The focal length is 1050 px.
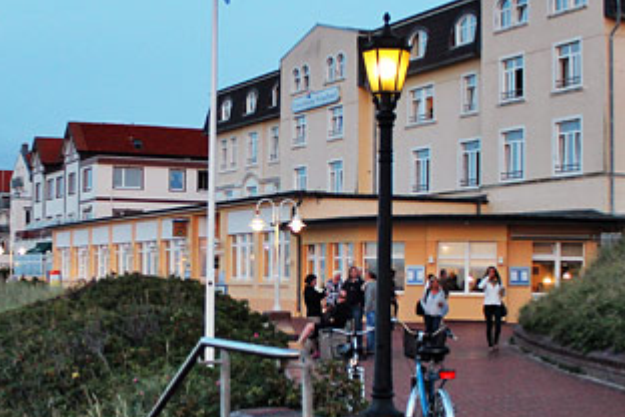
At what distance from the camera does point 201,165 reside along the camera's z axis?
2947 inches

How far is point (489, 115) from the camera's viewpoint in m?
42.8

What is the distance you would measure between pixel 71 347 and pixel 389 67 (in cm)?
1273

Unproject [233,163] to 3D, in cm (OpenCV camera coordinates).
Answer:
(-463, -261, 6114)

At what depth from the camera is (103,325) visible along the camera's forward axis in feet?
62.5

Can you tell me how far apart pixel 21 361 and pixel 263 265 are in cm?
2222

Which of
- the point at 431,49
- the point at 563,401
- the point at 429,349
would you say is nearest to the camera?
the point at 429,349

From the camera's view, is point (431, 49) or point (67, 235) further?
point (67, 235)

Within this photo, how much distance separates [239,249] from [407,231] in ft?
31.2

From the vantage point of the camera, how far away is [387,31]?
7.08 metres

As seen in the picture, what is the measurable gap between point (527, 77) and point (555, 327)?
22.5 meters

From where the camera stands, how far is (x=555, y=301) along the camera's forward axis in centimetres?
2274

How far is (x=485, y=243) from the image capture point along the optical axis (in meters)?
34.4

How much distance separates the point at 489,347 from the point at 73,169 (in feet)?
186

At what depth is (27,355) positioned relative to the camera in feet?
60.8

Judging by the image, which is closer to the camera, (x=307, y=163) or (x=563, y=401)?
(x=563, y=401)

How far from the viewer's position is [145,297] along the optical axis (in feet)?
73.6

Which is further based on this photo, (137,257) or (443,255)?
(137,257)

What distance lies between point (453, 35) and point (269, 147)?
50.1 ft

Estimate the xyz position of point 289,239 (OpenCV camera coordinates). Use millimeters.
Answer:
(-862, 1142, 38402)

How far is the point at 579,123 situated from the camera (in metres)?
39.2

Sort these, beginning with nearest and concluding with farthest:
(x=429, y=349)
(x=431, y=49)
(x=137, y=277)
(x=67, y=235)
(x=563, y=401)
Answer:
(x=429, y=349) → (x=563, y=401) → (x=137, y=277) → (x=431, y=49) → (x=67, y=235)

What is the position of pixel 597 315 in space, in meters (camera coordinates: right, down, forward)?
(4.88, 1.86, 18.43)
